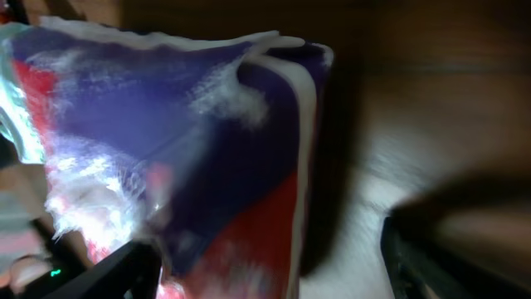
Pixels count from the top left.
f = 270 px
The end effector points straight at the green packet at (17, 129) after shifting 0.162 m left and 0.010 m up.
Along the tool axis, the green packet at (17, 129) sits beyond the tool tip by 0.092 m.
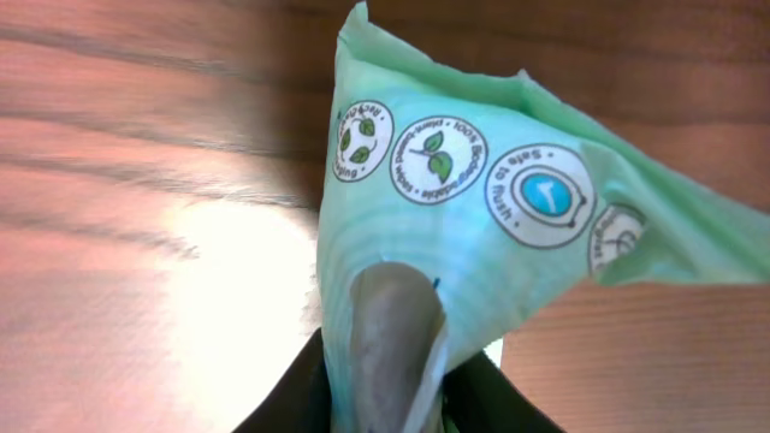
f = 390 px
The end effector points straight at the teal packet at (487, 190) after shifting 0.022 m right and 0.043 m up.
